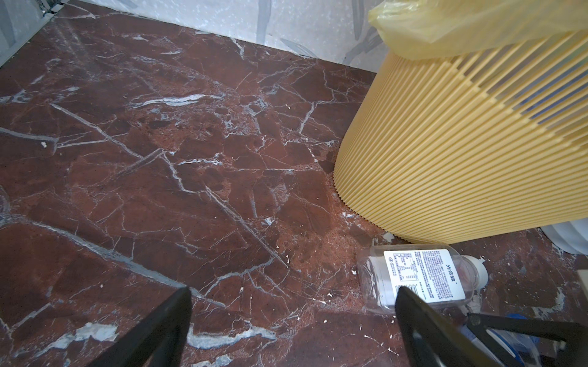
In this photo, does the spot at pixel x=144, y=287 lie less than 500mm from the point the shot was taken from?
yes
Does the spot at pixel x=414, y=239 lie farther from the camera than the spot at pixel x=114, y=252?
yes
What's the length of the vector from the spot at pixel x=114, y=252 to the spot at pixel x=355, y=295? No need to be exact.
Best guess: 268mm.
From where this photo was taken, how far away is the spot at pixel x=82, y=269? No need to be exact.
About 201mm.
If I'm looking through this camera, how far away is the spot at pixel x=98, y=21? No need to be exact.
354mm from the camera.
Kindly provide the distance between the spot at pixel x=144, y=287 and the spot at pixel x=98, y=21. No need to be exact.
Just about 430mm.
